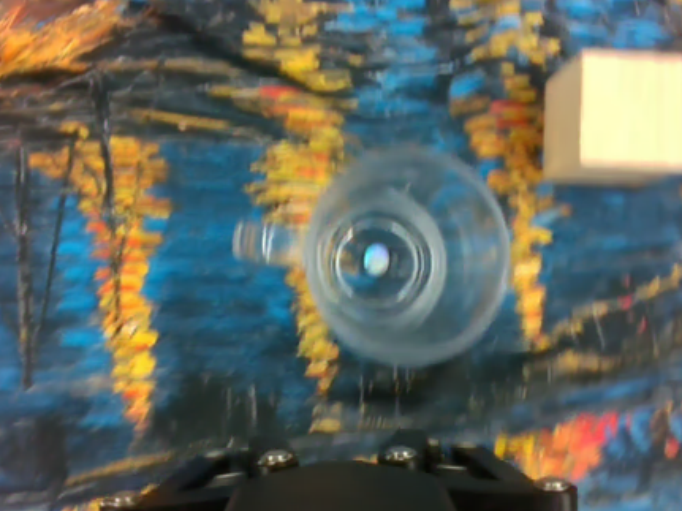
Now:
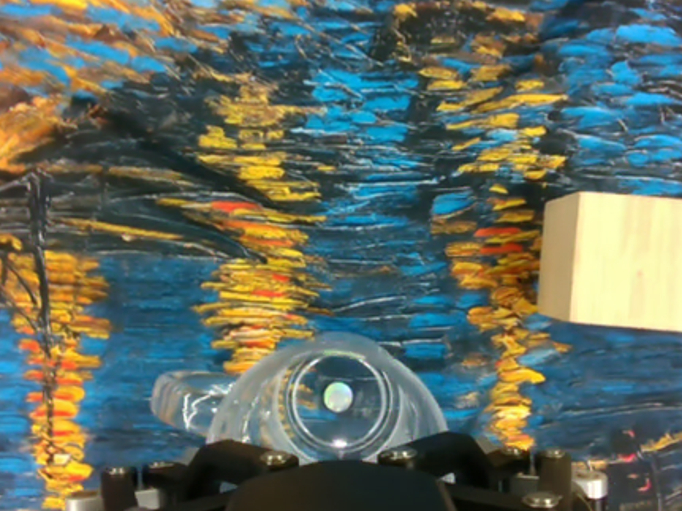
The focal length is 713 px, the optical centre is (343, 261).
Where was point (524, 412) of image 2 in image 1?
[536, 267]
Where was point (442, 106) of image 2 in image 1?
[453, 1]
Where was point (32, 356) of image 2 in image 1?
[98, 237]
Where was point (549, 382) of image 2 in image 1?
[556, 240]
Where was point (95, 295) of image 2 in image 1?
[156, 177]
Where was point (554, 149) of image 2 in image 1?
[551, 34]
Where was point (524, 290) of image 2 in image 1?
[532, 160]
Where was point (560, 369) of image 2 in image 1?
[565, 228]
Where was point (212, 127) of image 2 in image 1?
[254, 24]
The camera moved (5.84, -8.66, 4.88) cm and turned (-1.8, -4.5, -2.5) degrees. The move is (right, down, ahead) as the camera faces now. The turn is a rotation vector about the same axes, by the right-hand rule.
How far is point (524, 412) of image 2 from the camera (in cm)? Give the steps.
In image 1: (536, 267)
Lens distortion: small
Corrected for the turn = (536, 267) rotated by (1.8, 4.5, 2.5) degrees = (598, 254)
Disparity in y = 254 − 412 = -158 px
Pixels from centre = 254 − 261 = -7 px
Depth = (focal length × move down − pixels from centre × move ahead) / disparity = (713 × (-8.66) − (-7) × 4.88) / (-158) = (-6174.58 − (-34.16)) / (-158) = -6140.42 / (-158) = 38.9 cm
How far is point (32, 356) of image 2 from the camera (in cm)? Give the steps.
In image 1: (98, 237)
Lens distortion: small
Corrected for the turn = (98, 237) rotated by (1.8, 4.5, 2.5) degrees = (160, 206)
Disparity in y = 206 − 356 = -150 px
Pixels from centre = 206 − 261 = -55 px
Depth = (focal length × move down − pixels from centre × move ahead) / disparity = (713 × (-8.66) − (-55) × 4.88) / (-150) = (-6174.58 − (-268.4)) / (-150) = -5906.18 / (-150) = 39.4 cm
